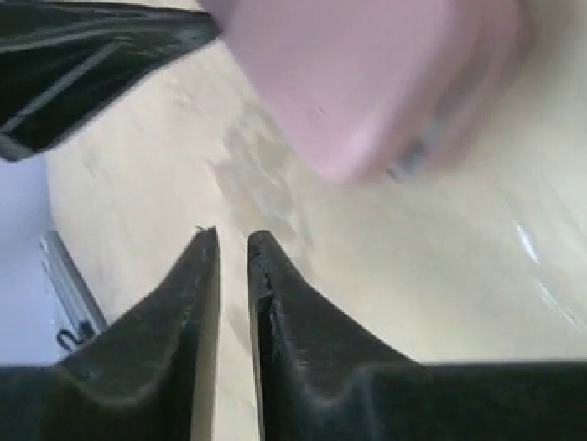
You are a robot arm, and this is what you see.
<question>How much distance separates the camera from the surface at [94, 270], in mm?</question>
<answer>about 682 millimeters</answer>
<question>How much distance separates the camera from the surface at [2, 247], in mm?</question>
<answer>about 863 millimeters</answer>
<question>How much distance separates the camera from the surface at [334, 15], in mm?</question>
<answer>about 185 millimeters</answer>
<question>How much distance separates the camera from the surface at [282, 49], in mm?</question>
<answer>about 204 millimeters</answer>
<question>How much distance separates the camera from the surface at [297, 326], in mm?</question>
<answer>about 90 millimeters</answer>
<question>How much distance separates the camera from the surface at [93, 7], in mm?</question>
<answer>about 194 millimeters</answer>
<question>Next, the distance between the surface at [282, 49] and the surface at [512, 29]. Measure in mm.</question>
<answer>about 68 millimeters</answer>
